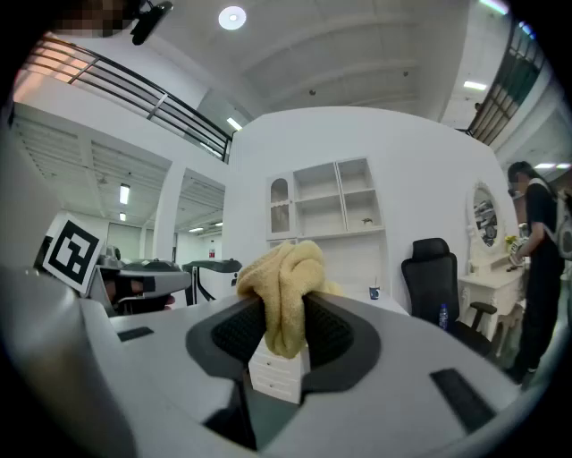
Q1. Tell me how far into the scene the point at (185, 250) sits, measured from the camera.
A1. 5.46 m

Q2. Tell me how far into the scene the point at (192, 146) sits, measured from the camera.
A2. 1.65 m

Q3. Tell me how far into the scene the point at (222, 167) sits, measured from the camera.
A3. 2.19 m

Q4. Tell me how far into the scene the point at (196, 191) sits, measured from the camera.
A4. 2.50 m

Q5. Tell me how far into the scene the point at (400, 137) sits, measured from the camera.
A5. 1.03 m

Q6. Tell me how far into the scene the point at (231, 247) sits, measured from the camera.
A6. 1.82 m

